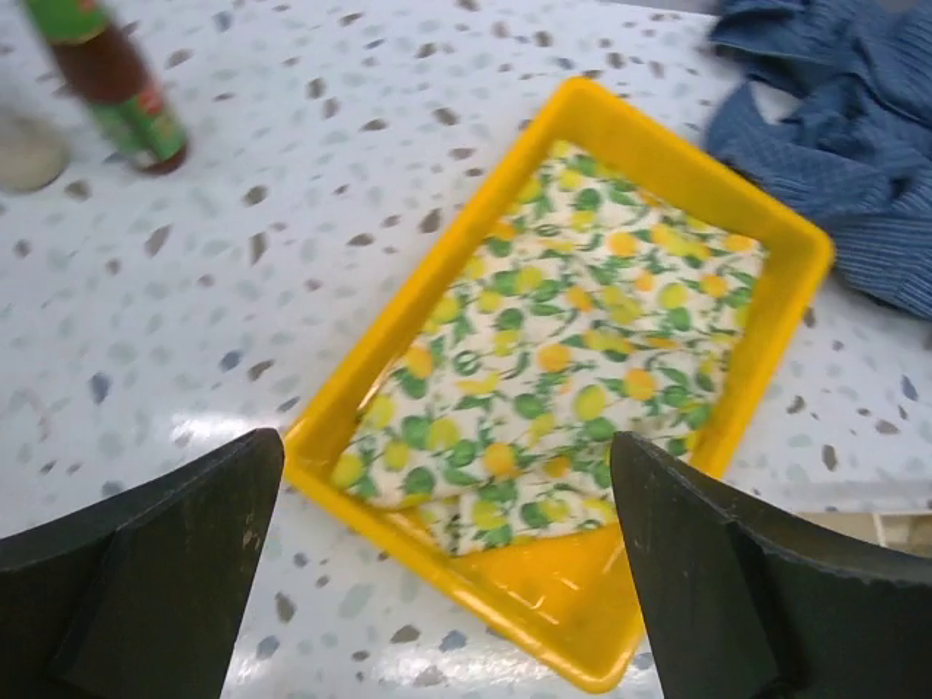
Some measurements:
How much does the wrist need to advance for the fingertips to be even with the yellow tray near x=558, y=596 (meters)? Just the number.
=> 0.056
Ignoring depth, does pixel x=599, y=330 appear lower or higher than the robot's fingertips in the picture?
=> higher
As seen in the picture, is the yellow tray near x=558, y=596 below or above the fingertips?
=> below
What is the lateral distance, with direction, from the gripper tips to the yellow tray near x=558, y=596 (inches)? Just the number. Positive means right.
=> 2.6
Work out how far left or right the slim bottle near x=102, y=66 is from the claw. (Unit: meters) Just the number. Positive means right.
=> -0.216
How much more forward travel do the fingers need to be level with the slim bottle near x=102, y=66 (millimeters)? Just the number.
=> 278
